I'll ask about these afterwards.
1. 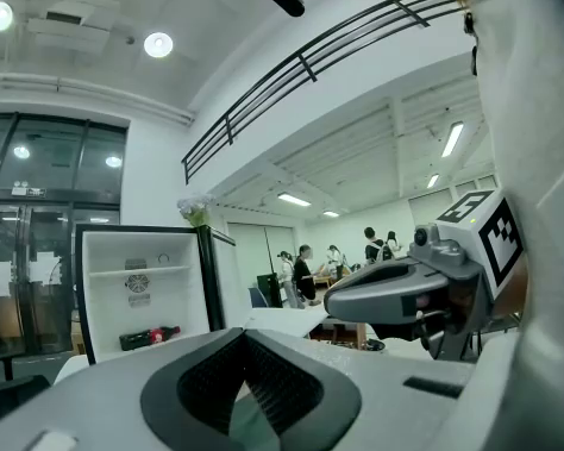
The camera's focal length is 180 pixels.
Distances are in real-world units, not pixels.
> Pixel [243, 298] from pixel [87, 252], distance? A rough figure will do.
70 cm
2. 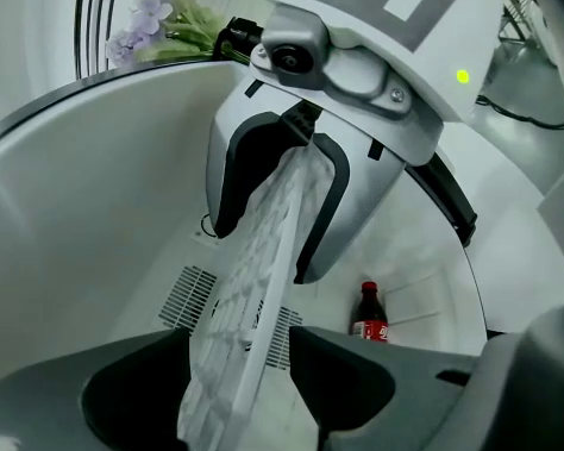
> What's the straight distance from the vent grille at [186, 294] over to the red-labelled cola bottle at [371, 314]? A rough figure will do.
30 cm
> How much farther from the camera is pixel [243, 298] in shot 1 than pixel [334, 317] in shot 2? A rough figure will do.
56 cm
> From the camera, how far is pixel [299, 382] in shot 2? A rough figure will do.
7 cm
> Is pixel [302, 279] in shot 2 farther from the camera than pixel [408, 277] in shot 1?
no
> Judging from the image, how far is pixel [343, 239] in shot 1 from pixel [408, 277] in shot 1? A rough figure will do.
682 cm
